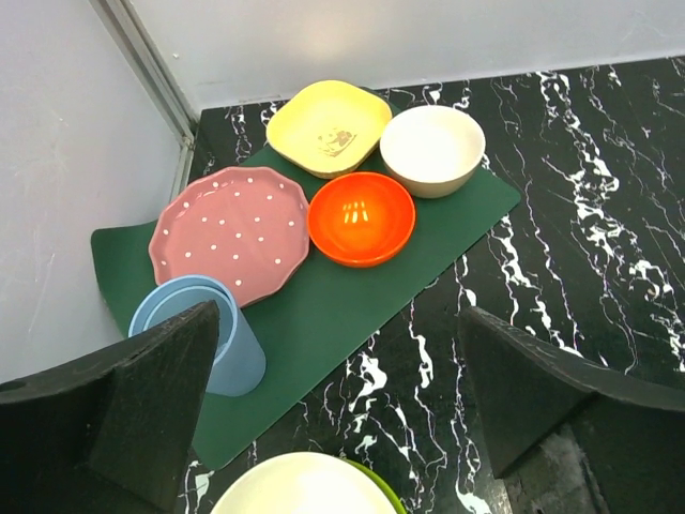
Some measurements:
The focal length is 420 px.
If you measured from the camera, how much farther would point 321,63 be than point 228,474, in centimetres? 19.3 cm.
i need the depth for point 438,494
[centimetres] 35.8 cm.
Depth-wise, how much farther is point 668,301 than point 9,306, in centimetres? 7.4 cm.
